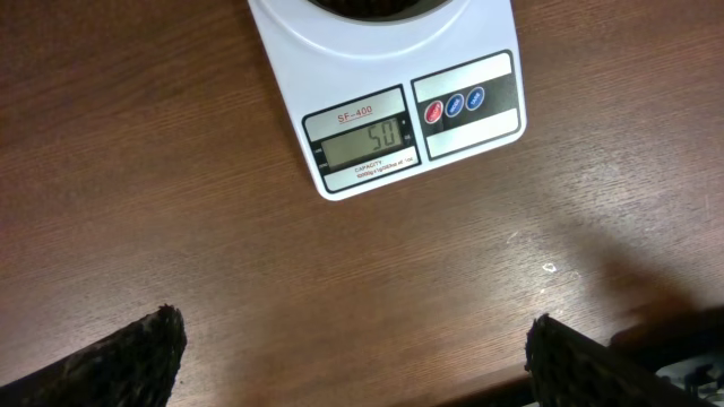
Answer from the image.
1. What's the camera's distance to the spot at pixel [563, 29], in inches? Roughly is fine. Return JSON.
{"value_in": 10}
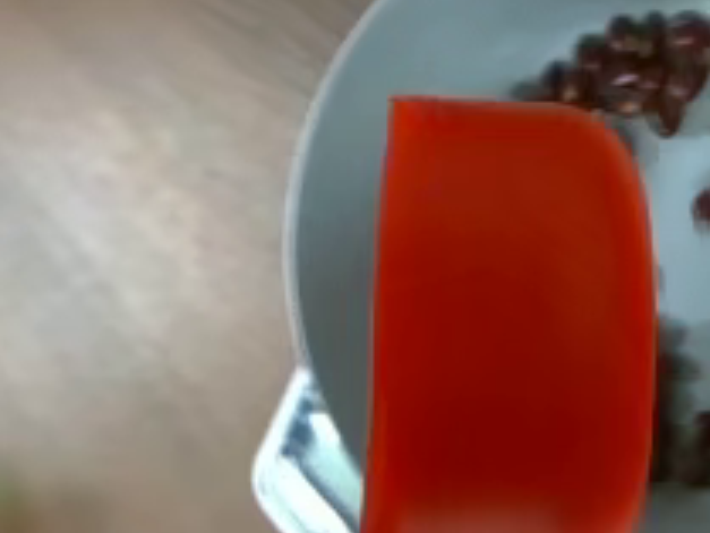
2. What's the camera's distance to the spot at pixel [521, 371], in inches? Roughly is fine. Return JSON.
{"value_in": 5}
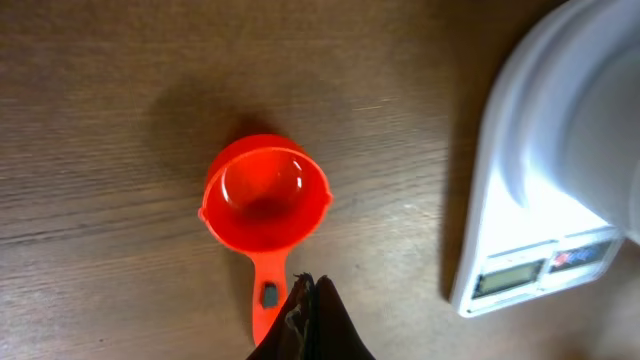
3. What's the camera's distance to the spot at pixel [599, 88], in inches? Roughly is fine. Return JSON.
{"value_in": 6}
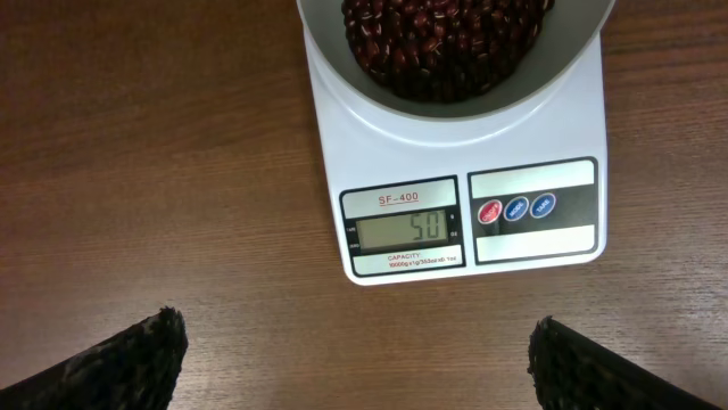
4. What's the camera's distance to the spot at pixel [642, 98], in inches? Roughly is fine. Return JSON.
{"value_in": 8}
